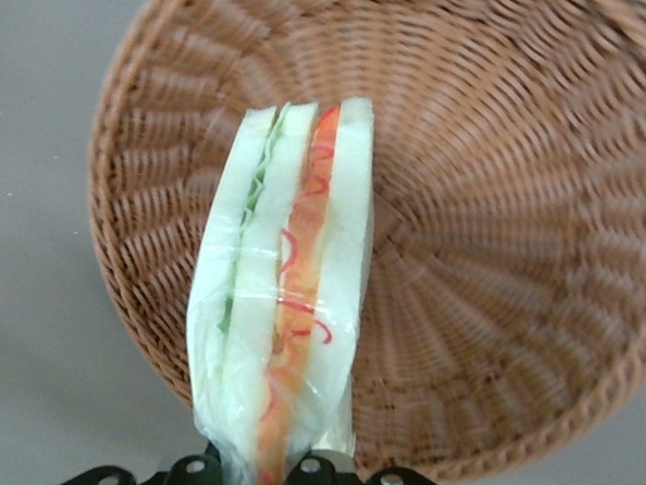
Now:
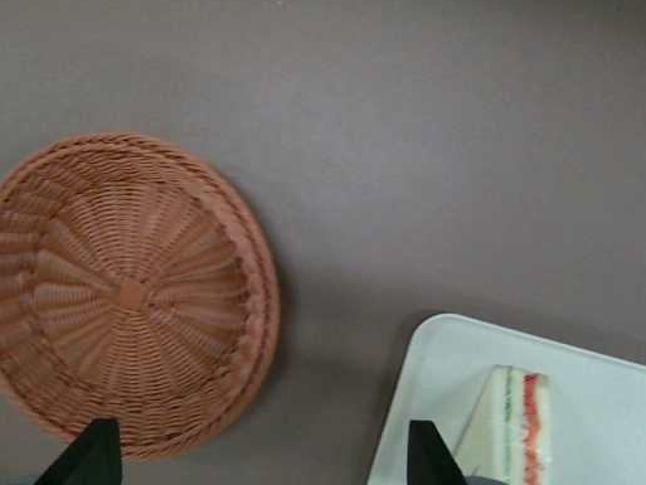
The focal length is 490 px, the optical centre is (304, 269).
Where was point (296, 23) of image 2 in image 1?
out of view
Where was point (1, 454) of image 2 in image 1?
[105, 394]
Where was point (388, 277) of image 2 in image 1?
out of view
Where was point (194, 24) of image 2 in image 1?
out of view
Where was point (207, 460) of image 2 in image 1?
hidden
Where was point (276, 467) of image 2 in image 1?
out of view
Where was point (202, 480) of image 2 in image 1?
out of view
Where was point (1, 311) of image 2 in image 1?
[142, 207]
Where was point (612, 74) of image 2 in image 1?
out of view
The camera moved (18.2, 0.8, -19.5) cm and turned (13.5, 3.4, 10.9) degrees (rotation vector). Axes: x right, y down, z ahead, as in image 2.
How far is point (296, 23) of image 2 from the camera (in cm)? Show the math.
In image 1: out of view, so can't triangulate
Estimated depth ≈ 43.4 cm
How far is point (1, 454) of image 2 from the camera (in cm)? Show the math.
In image 1: (105, 394)
Lens distortion: small
Corrected for the turn = (105, 394) rotated by (-13.5, -3.4, -10.9) degrees = (90, 578)
Parallax in y = 578 - 454 = 124 px
Pixels from centre = 578 - 269 = 309 px
Depth = (focal length * move down - pixels from centre * move ahead) / parallax = (490 * 0.8 - 309 * (-19.5)) / 124 = (392 - (-6025.5)) / 124 = 6417.5 / 124 = 51.8 cm
